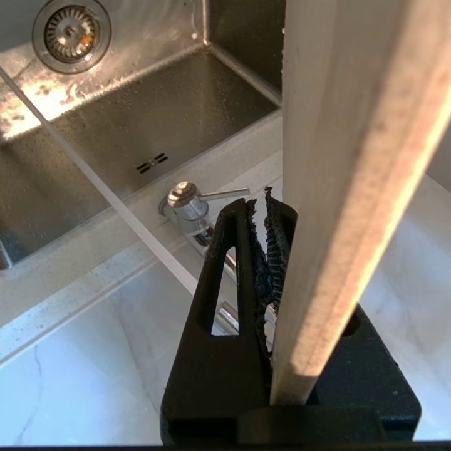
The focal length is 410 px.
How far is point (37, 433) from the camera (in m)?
0.506
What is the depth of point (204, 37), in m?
0.725
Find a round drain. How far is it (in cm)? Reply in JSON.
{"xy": [71, 24], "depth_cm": 56.9}
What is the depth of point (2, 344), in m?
0.559
